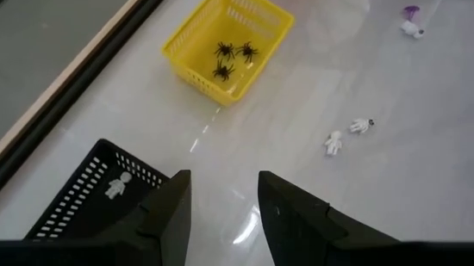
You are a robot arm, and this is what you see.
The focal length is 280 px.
(1) Left or right: which way must the jaws travel to line up with the black basket at [82, 212]?
Solution: Left
(2) Project the fingertip-to-black spider at [226, 48] vector onto the approach axis: how long is it, in centimeters?
Solution: ~31.8 centimetres
(3) Gripper needs to face the yellow basket at [235, 18]. What's the shift across and up/down, in centimeters?
Solution: Right by 4.0 centimetres, then up by 7.6 centimetres
